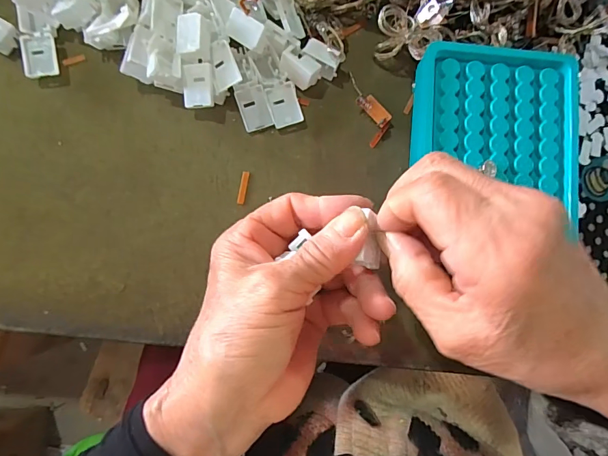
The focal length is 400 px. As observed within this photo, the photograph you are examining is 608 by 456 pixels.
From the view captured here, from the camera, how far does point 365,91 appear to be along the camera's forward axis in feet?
0.915

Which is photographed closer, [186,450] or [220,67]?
[186,450]

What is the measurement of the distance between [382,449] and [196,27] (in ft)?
0.953

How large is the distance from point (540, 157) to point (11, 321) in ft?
1.124

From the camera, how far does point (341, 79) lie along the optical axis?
278 mm

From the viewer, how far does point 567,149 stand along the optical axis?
243mm

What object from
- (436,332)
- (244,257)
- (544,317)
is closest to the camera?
(544,317)

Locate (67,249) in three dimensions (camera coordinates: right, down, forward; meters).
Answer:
(-0.150, 0.014, 0.252)

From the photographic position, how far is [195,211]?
259 mm

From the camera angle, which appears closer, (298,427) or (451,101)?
(451,101)

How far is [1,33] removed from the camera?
254 mm

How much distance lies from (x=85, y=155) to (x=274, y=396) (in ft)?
0.642

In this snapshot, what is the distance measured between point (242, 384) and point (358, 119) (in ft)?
0.620

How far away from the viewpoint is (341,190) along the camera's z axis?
268 millimetres

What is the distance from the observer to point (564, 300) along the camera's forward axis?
142 millimetres

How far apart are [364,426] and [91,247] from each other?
0.698 feet

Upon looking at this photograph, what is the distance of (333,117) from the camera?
0.275 m

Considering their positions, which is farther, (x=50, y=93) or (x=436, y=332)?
(x=50, y=93)

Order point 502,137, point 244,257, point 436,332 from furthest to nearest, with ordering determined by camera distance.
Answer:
point 502,137 → point 244,257 → point 436,332

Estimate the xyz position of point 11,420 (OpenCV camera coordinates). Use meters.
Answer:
(-0.613, 0.404, 0.833)

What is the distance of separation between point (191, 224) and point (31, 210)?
0.335 feet

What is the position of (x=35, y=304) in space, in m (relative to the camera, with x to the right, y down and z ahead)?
(-0.168, 0.048, 0.249)

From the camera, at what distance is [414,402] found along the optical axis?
34.0cm
